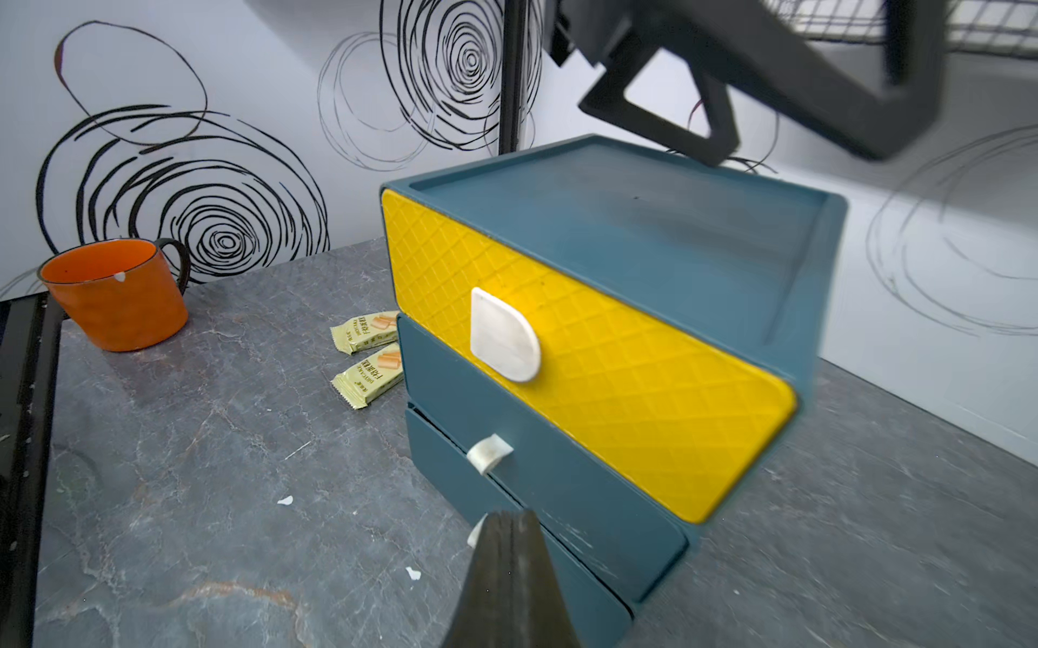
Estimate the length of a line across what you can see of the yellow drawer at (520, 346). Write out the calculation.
Real size ≈ 18.0 cm
Edge pixels: (394, 285), (754, 460)
Apparent size = √((754 − 394)² + (460 − 285)²) = 400 px
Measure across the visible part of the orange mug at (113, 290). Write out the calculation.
Real size ≈ 11.2 cm
Edge pixels: (113, 240), (113, 351)
Apparent size = 351 − 240 = 111 px
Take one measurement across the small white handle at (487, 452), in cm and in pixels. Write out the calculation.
Real size ≈ 2.0 cm
Edge pixels: (473, 465), (502, 439)
Apparent size = √((502 − 473)² + (465 − 439)²) = 39 px
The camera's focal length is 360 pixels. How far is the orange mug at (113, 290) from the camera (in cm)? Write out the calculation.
Depth = focal length × real size ÷ apparent size = 360 × 11.2 ÷ 111 = 36.3 cm
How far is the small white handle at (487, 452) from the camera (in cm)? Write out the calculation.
Depth = focal length × real size ÷ apparent size = 360 × 2.0 ÷ 39 = 18.5 cm
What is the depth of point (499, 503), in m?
0.23
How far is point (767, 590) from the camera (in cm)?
26.1
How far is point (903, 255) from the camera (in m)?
0.42
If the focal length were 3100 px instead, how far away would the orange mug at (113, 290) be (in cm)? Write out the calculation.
Depth = focal length × real size ÷ apparent size = 3100 × 11.2 ÷ 111 = 312.8 cm
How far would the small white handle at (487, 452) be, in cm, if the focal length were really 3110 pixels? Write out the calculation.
Depth = focal length × real size ÷ apparent size = 3110 × 2.0 ÷ 39 = 159.5 cm
